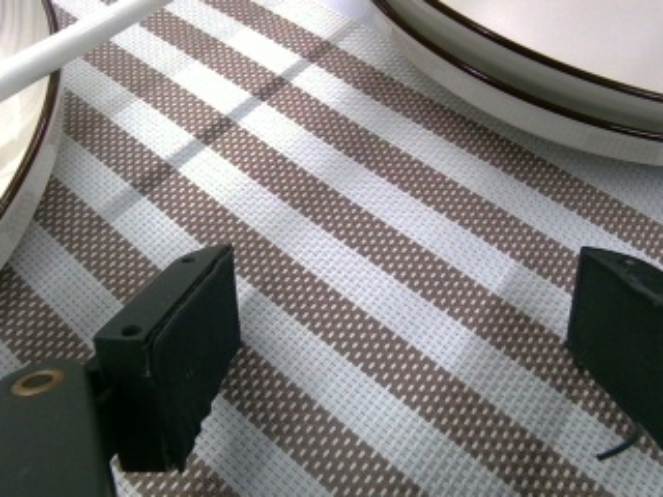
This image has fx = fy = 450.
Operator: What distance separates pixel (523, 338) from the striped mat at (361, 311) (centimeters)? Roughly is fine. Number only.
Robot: 4
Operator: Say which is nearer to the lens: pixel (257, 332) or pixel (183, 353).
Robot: pixel (183, 353)
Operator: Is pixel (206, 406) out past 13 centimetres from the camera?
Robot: no
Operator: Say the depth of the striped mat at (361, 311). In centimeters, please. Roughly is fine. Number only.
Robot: 10
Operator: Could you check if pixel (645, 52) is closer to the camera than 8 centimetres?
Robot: no
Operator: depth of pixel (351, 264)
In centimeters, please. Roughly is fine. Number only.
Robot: 11
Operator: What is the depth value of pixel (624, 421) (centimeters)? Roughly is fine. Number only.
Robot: 9
